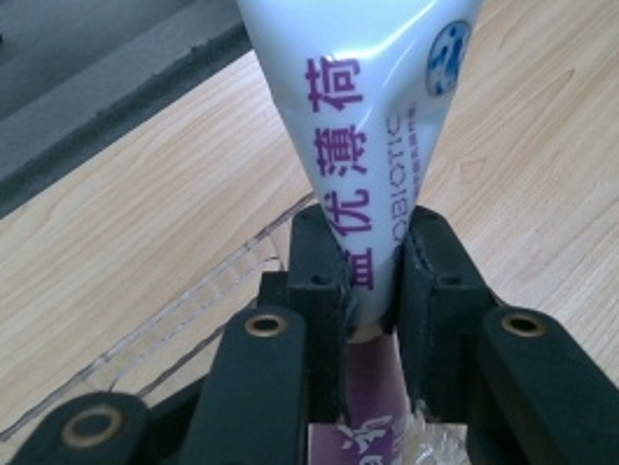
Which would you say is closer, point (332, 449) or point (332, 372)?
point (332, 372)

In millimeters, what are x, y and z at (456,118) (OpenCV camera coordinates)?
(87, -67, 296)

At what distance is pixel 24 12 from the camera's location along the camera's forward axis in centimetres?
162.2

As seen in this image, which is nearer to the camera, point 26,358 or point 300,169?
point 26,358

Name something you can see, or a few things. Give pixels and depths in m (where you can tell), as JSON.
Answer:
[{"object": "white tube", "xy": [360, 66], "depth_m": 0.074}, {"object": "clear plastic container", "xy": [171, 325]}]

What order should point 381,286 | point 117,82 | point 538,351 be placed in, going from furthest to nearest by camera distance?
1. point 117,82
2. point 381,286
3. point 538,351

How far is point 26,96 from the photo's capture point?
1371 mm

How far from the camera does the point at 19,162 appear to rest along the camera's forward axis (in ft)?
4.044

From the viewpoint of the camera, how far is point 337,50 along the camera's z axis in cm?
7.4

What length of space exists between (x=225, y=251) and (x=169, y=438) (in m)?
0.202

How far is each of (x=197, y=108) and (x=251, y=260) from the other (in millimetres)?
244

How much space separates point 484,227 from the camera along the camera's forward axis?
0.252 meters

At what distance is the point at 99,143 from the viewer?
1231mm

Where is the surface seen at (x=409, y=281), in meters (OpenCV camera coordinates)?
(0.017, 0.008, 0.088)

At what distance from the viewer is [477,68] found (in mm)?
316

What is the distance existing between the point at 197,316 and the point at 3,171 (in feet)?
4.329

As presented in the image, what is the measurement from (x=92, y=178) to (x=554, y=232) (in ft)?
0.862

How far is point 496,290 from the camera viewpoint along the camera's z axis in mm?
233
